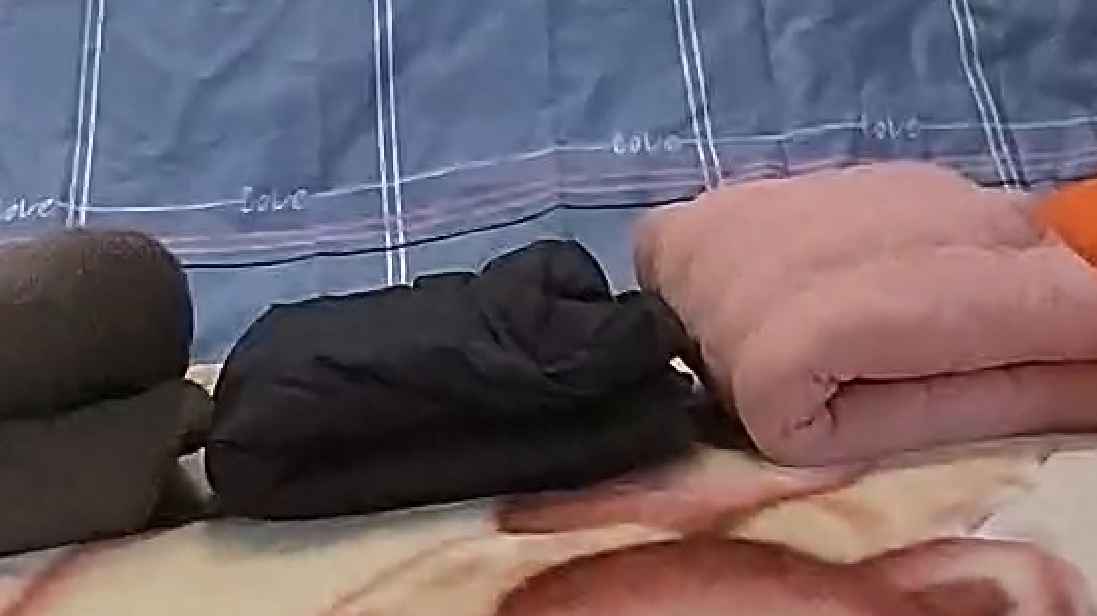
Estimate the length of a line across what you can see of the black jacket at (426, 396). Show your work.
True span: about 23.1 cm
Opposite edges: (205, 451), (680, 333)
Apparent span = sqrt((680 - 205)^2 + (451 - 333)^2) = 489 px
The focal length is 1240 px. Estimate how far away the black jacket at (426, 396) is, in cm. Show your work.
Depth = focal length * true span / apparent span = 1240 * 23.1 / 489 = 58.6 cm
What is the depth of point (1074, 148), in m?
1.153
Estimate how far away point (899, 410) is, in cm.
57.7
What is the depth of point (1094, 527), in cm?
47.7
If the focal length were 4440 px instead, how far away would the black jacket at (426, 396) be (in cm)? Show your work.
Depth = focal length * true span / apparent span = 4440 * 23.1 / 489 = 209.7 cm
